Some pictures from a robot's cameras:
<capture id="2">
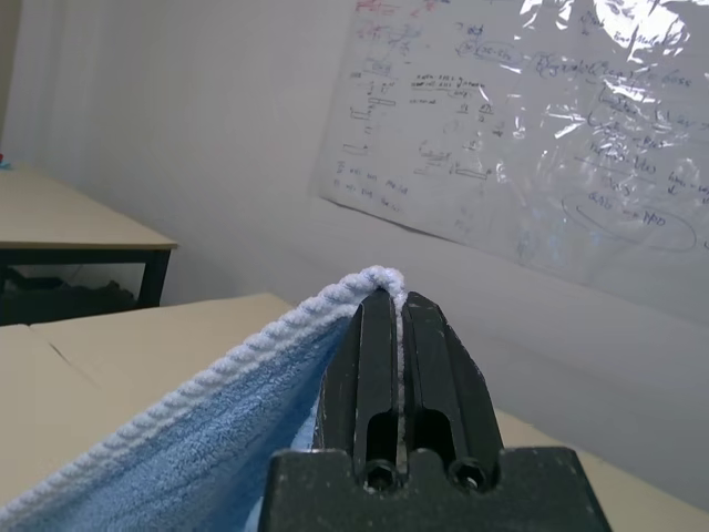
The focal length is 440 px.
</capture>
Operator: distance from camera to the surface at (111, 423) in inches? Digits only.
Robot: 18.4
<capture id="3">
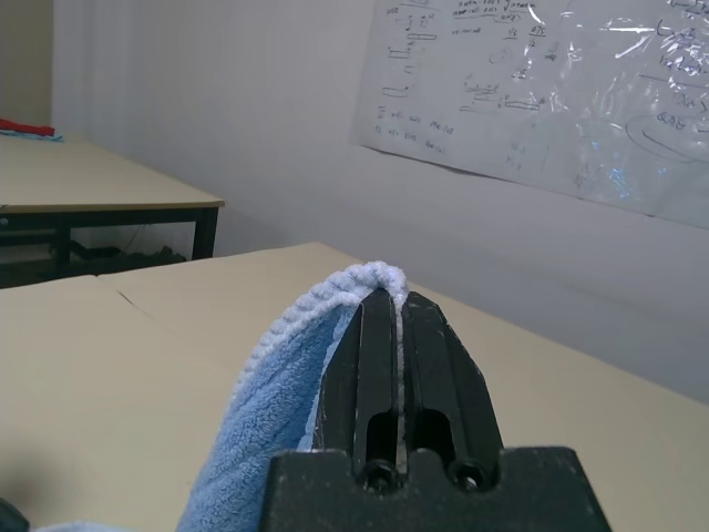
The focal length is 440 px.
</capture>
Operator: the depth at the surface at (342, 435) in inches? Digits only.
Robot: 3.0
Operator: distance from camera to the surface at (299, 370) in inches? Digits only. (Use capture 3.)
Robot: 5.2
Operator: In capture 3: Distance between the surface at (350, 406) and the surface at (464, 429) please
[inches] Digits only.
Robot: 0.8
